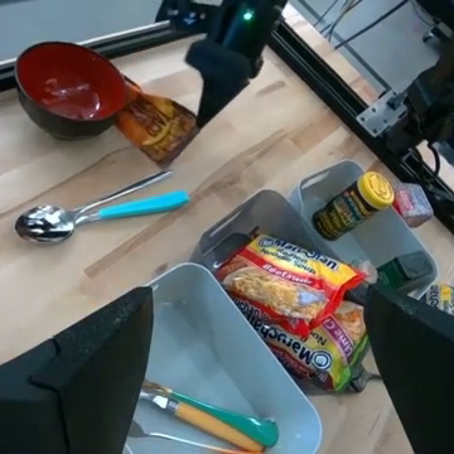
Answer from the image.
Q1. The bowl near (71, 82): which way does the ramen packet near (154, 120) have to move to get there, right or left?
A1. left

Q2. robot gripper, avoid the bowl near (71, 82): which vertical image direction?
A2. down

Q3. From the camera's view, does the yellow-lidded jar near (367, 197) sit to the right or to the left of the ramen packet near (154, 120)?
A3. right

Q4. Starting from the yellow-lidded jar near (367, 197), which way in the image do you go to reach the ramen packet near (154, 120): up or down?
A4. up

